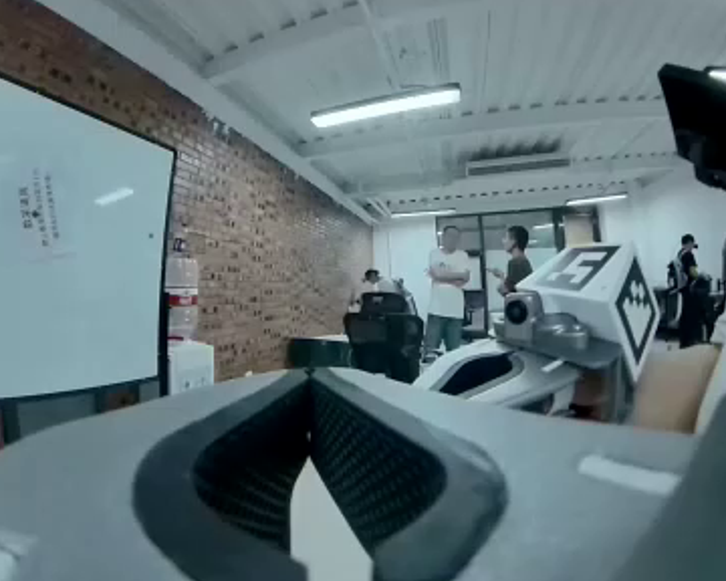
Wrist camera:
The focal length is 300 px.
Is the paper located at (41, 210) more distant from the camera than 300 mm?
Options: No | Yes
Yes
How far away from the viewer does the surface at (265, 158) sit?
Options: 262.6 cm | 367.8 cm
262.6 cm
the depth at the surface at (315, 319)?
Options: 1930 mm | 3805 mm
3805 mm
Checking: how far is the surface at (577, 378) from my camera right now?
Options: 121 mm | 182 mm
182 mm
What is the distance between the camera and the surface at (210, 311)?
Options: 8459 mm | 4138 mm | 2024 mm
2024 mm
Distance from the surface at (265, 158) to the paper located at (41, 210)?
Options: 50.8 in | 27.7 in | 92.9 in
92.9 in
